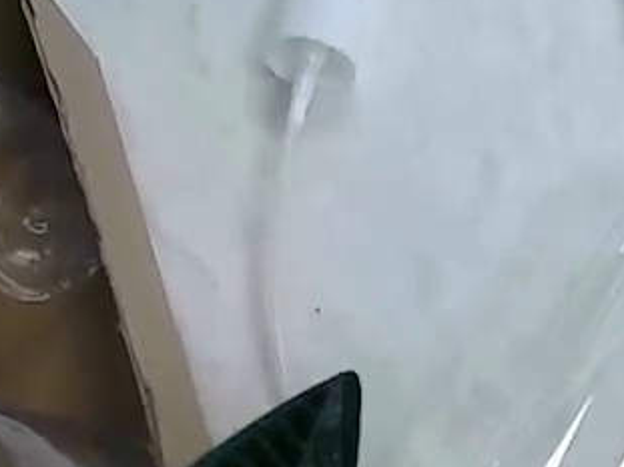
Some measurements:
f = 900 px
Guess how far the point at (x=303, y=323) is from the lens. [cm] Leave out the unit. 23.4
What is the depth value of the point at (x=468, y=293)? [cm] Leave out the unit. 22.9
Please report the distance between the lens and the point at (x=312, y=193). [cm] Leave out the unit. 24.7
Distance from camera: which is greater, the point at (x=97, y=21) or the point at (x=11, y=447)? point at (x=97, y=21)
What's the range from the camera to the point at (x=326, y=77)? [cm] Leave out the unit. 25.2
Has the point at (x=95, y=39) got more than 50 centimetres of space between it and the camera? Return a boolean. false
